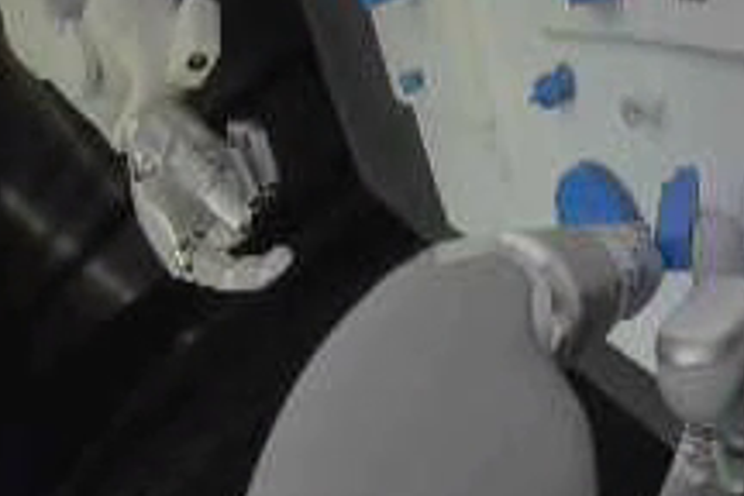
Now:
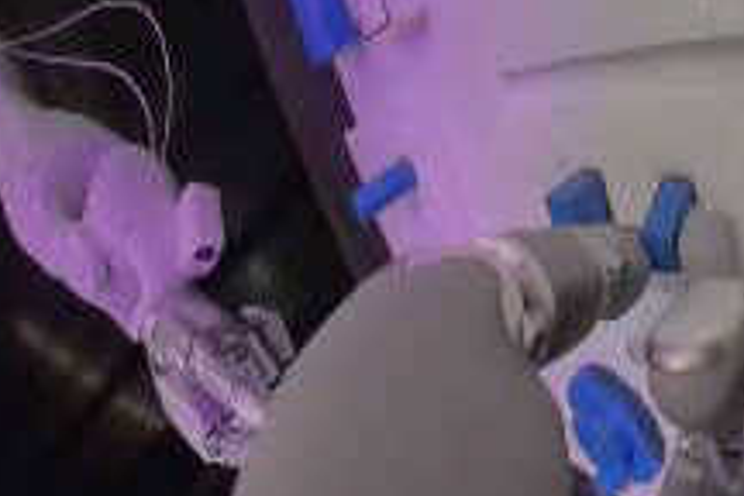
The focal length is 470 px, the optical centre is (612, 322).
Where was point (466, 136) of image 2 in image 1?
out of view
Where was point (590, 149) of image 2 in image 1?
out of view
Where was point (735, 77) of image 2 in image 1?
out of view
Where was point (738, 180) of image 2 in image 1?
out of view
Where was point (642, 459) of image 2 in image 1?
hidden
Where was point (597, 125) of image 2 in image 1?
out of view
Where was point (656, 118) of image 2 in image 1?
out of view
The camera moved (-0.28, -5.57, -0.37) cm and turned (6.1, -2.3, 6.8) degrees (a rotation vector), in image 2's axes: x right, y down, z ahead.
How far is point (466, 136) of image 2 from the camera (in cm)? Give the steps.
Same point in image 1: out of view, so can't triangulate
Depth by eye ≈ 20.5 cm
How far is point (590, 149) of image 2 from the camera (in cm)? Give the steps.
Same point in image 1: out of view, so can't triangulate
Depth by eye ≈ 15.6 cm
